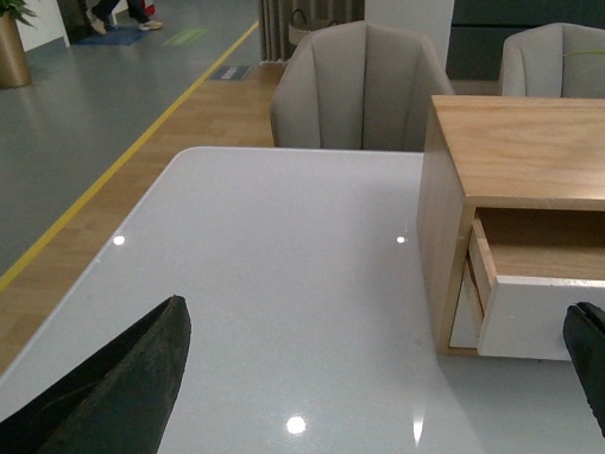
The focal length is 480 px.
| required lateral move for the drawer near (x=531, y=317) | right |
| vertical TCP jog to the drawer near (x=531, y=317) in wrist frame | 172 mm down |
| the drawer near (x=531, y=317) offset from the jaw tips along pointing direction | 189 mm |
